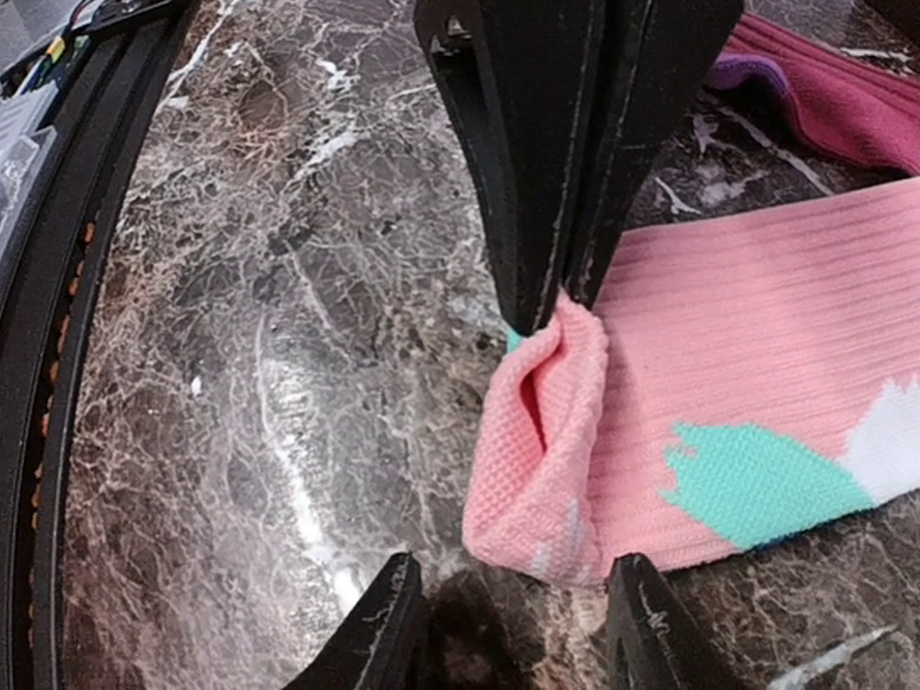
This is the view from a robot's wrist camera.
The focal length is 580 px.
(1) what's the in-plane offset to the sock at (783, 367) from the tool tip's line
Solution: Right by 6.0 centimetres / up by 1.8 centimetres
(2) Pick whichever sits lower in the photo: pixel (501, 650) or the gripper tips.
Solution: Pixel (501, 650)
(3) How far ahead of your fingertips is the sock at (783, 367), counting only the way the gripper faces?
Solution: About 3.9 centimetres
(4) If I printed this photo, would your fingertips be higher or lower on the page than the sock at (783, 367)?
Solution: Lower
